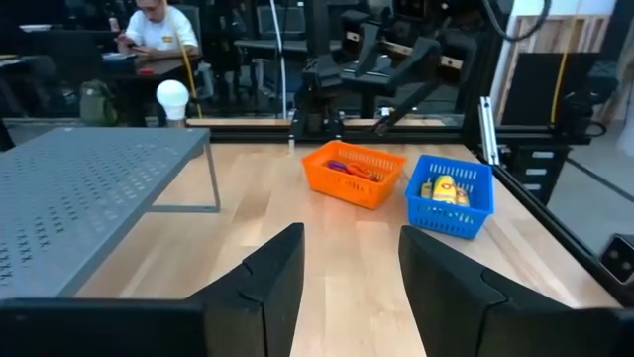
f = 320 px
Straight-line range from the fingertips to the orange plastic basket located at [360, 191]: 40 cm.
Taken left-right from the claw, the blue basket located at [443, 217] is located 16 cm to the right.
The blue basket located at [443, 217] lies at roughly 44 cm from the camera.
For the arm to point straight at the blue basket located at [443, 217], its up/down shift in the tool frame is 14 cm down.
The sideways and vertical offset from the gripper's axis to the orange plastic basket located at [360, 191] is 5 cm to the right and 13 cm down.
